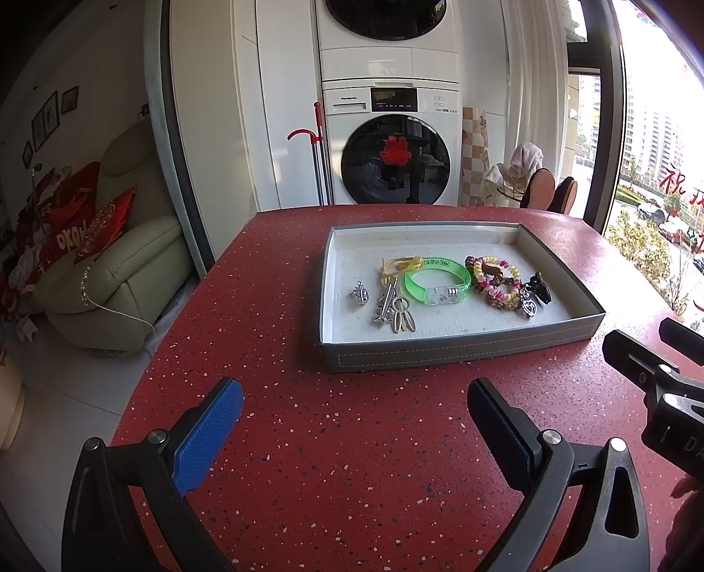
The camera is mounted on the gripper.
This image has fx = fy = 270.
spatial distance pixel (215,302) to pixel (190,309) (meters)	0.037
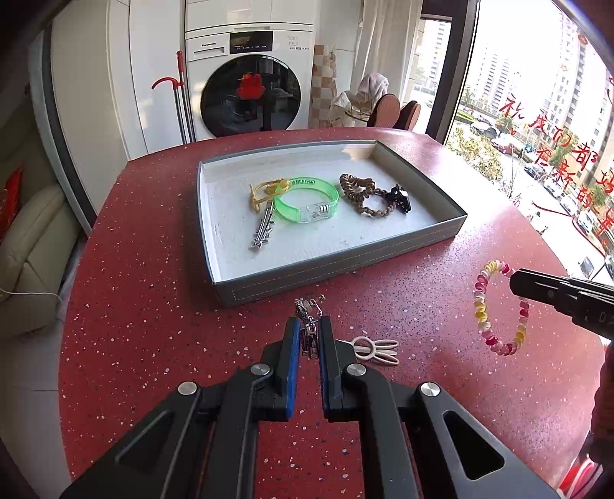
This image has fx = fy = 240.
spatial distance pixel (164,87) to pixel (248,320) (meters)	1.150
